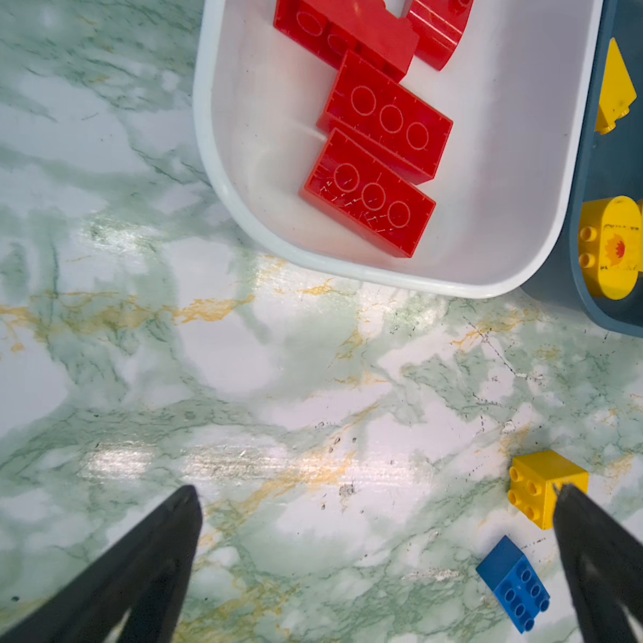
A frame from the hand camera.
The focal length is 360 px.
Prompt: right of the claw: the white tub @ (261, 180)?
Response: no

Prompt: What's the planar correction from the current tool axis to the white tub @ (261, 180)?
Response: left 2.2 in, up 2.1 in

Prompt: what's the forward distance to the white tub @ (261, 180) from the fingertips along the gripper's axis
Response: 5.0 in

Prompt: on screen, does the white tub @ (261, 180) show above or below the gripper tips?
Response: above

